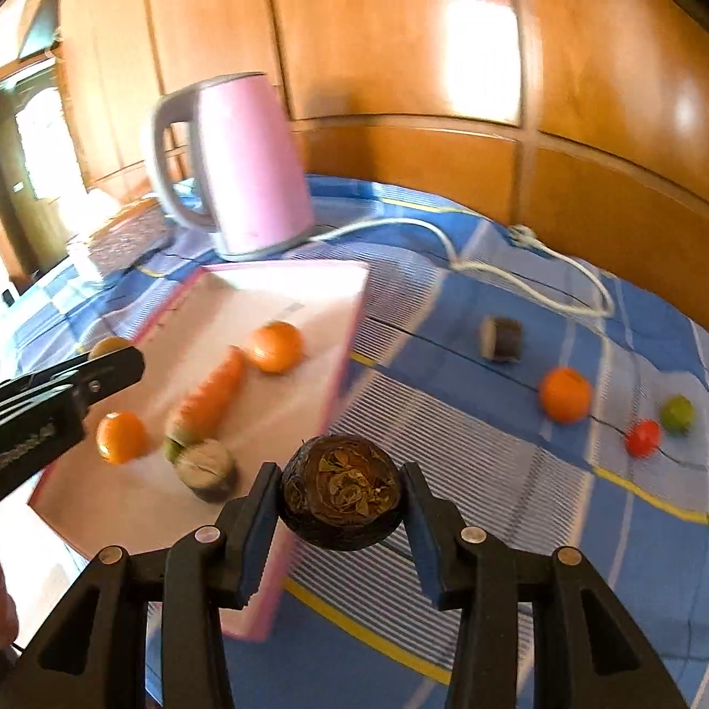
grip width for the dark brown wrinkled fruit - 4 cm
